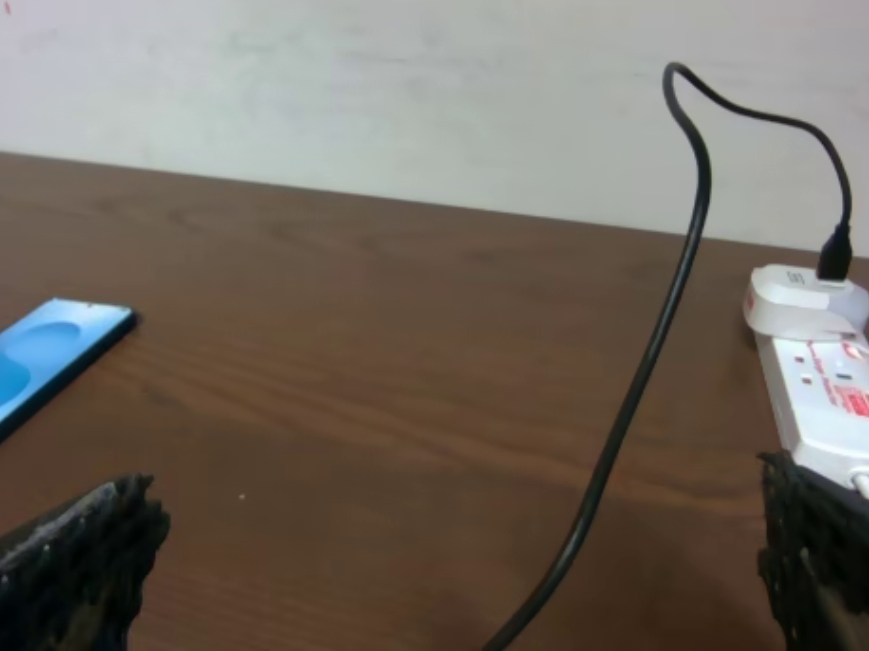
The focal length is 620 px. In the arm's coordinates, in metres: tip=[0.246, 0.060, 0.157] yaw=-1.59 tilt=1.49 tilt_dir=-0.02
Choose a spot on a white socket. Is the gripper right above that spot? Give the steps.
White socket: pixel (833, 378)
Where the gripper would land: below the image
Offset right in the image ≈ 0.224 m
Offset up in the image ≈ 0.225 m
Image right, in the arm's axes = (cos(yaw), sin(yaw)) = (cos(-1.59), sin(-1.59)) = (-0.019, -1.000)
Image up, in the arm's axes = (-sin(yaw), cos(yaw)) = (1.000, -0.019)
Move = offset right × image right + offset up × image up = 0.224 × (-0.019, -1.000) + 0.225 × (1.000, -0.019) = (0.221, -0.228) m
Target = tip + move = (0.246, 0.060) + (0.221, -0.228) = (0.467, -0.168) m
Length of the move = √(0.221² + (-0.228)²) = 0.318 m
Lined up (within 0.02 m)? 0.318 ≥ 0.02, so no
